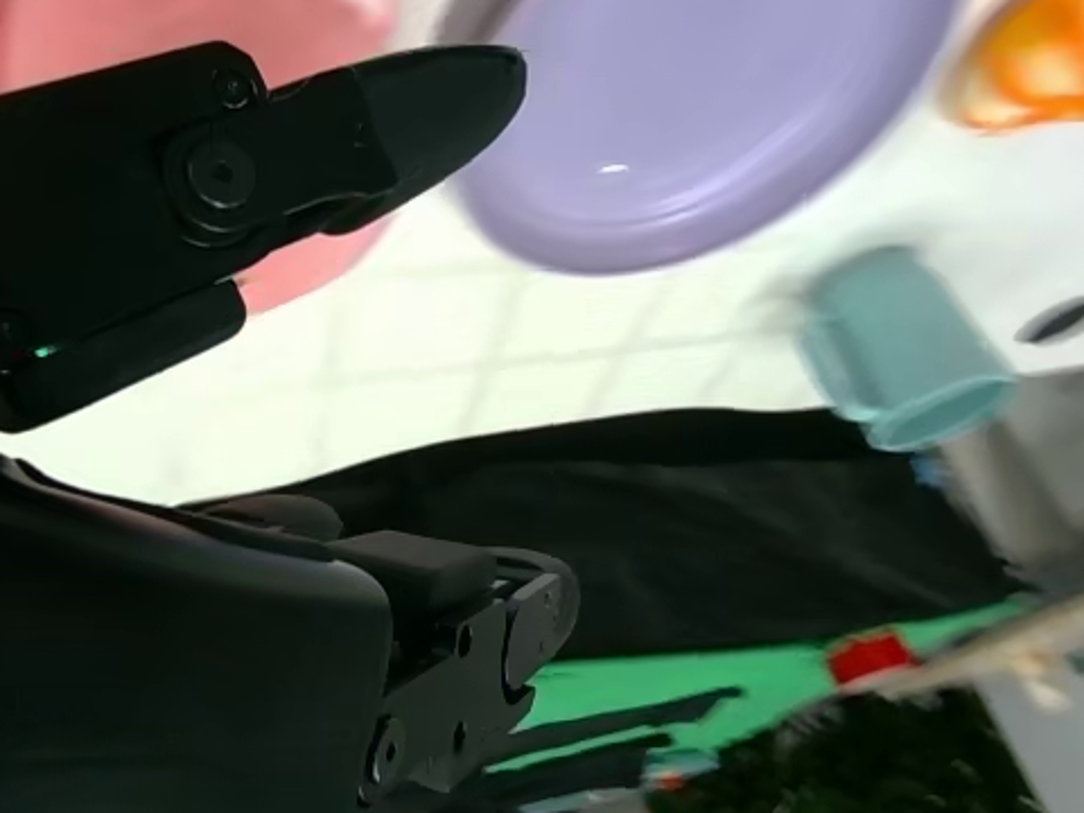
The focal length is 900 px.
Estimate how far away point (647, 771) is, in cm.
140.5
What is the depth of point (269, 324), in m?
0.439
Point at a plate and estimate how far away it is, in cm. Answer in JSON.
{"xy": [741, 25], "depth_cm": 33.7}
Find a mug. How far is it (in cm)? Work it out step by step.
Location: (893, 353)
Opposite edges: (831, 272), (956, 435)
Span in the image = sqrt((956 - 831)^2 + (435 - 272)^2) = 205 px
Actual span: about 11.5 cm
Distance = focal length * actual span / span in the image = 900 * 11.5 / 205 = 50.5 cm
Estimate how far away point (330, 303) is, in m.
0.436
